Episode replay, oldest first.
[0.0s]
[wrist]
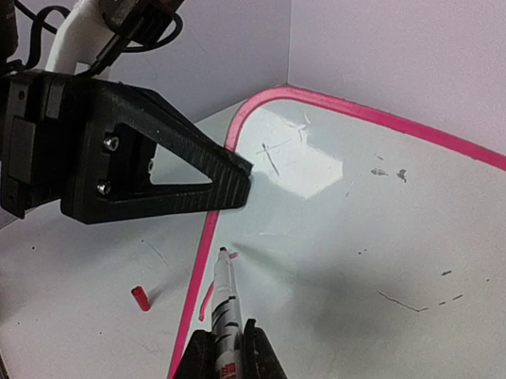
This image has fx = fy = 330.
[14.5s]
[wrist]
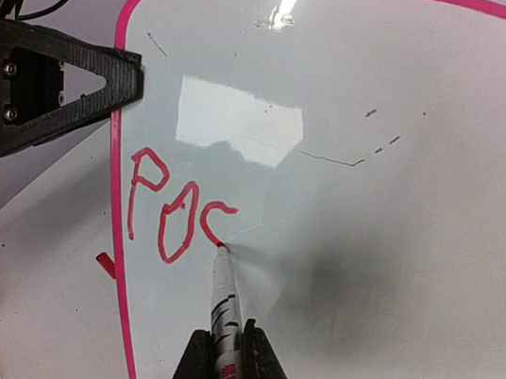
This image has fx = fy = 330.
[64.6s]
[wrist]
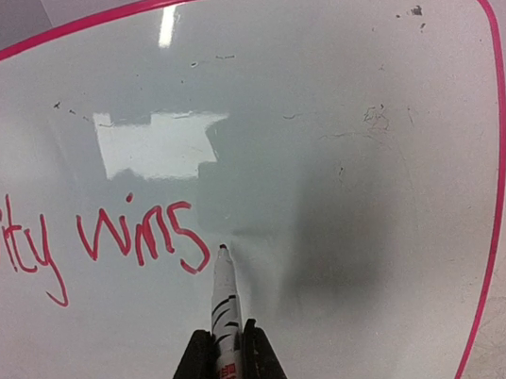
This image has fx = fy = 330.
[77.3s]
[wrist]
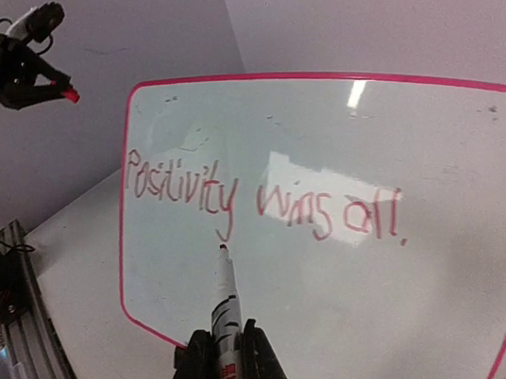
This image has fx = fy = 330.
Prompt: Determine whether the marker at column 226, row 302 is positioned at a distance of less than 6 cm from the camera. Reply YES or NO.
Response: NO

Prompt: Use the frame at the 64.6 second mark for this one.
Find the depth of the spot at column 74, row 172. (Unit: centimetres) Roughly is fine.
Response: 15 cm

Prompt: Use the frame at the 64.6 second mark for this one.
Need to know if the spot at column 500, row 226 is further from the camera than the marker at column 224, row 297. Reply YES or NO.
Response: YES

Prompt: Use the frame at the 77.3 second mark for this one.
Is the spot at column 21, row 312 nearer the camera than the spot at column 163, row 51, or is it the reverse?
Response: the spot at column 21, row 312

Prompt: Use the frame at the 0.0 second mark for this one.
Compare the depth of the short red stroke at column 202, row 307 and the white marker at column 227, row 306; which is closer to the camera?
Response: the white marker

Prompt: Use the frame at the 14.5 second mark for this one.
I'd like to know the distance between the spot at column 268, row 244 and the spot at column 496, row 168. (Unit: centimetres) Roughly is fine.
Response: 10 cm

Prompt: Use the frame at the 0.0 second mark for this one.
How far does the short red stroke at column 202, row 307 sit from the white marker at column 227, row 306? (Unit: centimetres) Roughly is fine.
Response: 7 cm

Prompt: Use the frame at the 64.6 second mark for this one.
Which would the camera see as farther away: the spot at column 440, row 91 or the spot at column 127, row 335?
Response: the spot at column 127, row 335

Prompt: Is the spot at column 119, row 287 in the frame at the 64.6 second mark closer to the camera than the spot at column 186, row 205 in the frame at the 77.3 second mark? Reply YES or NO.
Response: YES

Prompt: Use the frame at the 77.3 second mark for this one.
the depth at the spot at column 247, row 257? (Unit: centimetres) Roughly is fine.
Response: 29 cm

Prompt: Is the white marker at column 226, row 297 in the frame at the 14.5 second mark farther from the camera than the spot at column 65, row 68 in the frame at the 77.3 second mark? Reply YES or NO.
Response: NO

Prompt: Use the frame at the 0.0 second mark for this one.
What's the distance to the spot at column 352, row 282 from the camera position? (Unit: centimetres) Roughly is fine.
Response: 14 cm

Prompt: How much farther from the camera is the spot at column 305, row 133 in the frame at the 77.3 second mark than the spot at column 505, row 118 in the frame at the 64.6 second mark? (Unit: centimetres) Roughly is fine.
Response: 11 cm

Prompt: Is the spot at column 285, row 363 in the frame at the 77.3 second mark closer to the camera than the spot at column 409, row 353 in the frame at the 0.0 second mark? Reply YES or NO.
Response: NO

